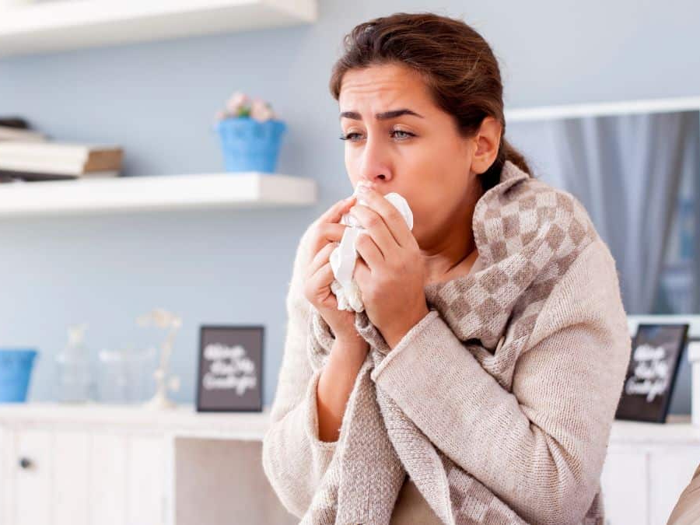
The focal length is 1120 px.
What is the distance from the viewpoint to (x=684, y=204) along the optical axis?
2.53 meters

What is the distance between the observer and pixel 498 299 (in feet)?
4.46

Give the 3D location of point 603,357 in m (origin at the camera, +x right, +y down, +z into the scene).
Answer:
(0.30, 0.11, 1.34)

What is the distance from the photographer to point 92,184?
118 inches

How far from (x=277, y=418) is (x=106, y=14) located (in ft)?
5.75

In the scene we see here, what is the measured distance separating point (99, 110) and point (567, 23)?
1.39 m

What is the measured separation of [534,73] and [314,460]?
5.18 feet

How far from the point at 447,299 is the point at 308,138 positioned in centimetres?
168

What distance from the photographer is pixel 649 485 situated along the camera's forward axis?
2.20 metres

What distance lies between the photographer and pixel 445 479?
1291mm

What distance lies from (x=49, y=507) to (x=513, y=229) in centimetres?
183

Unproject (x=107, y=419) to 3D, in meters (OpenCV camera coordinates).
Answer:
(-0.59, 0.38, 2.71)

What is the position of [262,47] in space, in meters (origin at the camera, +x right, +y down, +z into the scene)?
(-0.24, -0.59, 3.05)

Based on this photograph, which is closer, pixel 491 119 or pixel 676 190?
pixel 491 119

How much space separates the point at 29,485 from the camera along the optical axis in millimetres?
2849

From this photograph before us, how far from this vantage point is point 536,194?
1449 mm

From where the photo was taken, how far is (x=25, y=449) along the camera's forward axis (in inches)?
112

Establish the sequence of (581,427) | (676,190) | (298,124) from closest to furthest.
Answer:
(581,427), (676,190), (298,124)

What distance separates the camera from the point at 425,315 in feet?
4.47

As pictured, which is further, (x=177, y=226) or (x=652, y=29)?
(x=177, y=226)

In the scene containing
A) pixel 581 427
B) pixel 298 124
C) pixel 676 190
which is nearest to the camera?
pixel 581 427

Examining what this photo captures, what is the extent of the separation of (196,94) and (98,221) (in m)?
0.49

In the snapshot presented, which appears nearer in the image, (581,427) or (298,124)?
(581,427)
